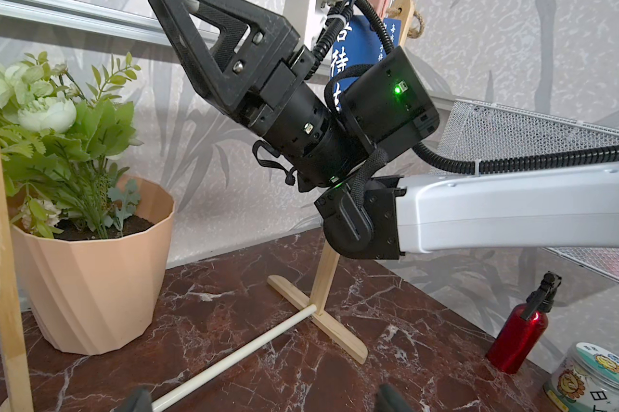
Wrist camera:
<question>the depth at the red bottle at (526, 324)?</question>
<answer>About 20.5 in.</answer>
